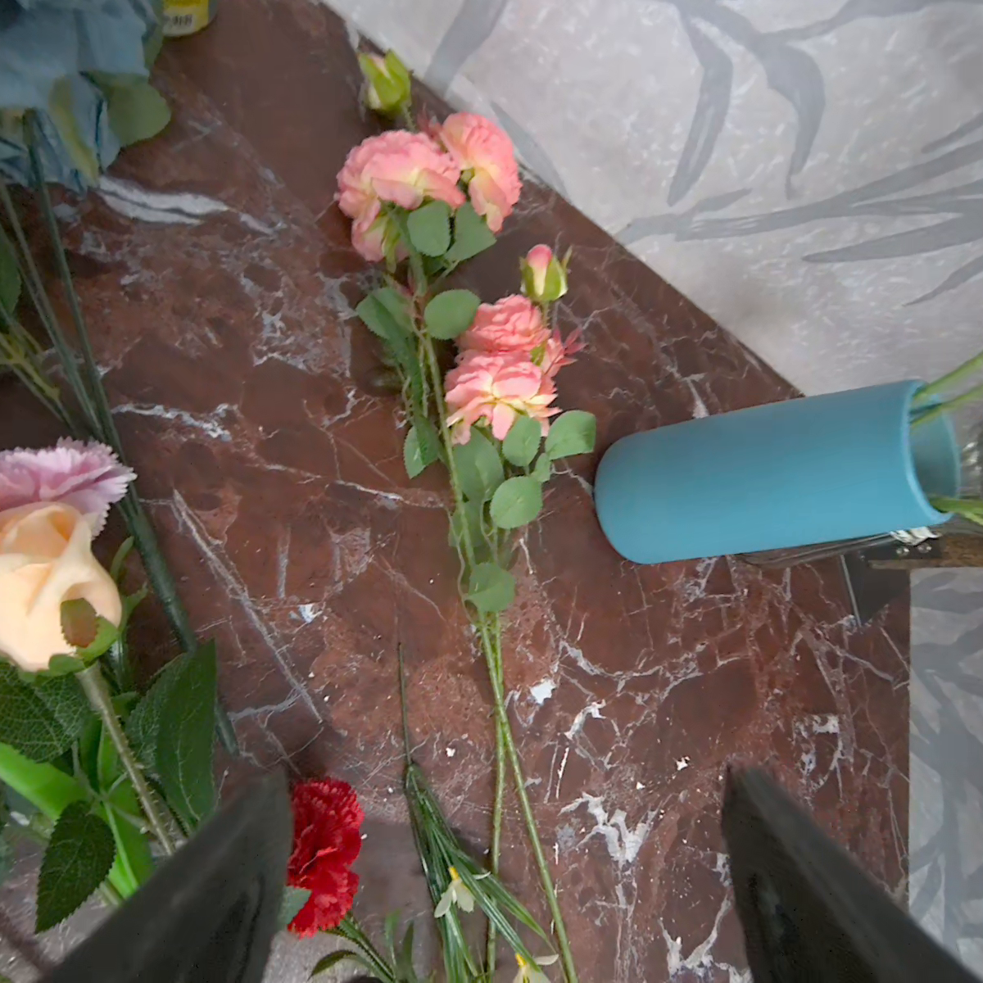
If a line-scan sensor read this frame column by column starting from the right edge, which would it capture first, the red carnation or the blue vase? The blue vase
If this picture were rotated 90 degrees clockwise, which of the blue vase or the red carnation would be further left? The red carnation
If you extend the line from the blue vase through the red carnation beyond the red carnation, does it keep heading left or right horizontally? Left
